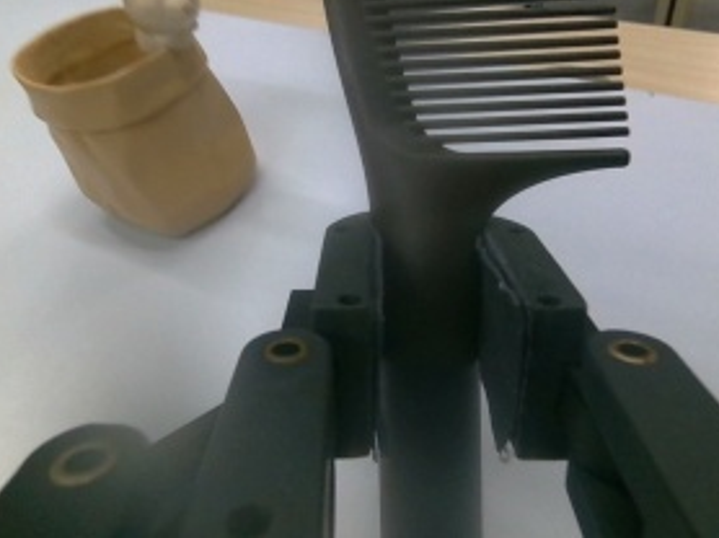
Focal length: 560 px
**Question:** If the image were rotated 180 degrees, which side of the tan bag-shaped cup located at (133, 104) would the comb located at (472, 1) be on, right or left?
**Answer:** Left

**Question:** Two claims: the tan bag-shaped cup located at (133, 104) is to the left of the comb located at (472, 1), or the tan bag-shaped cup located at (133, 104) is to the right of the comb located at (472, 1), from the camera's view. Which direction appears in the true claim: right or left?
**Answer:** Left

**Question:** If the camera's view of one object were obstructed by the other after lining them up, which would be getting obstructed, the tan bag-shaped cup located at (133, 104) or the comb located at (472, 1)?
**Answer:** The tan bag-shaped cup

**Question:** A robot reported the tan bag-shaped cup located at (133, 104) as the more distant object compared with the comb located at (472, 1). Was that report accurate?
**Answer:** Yes

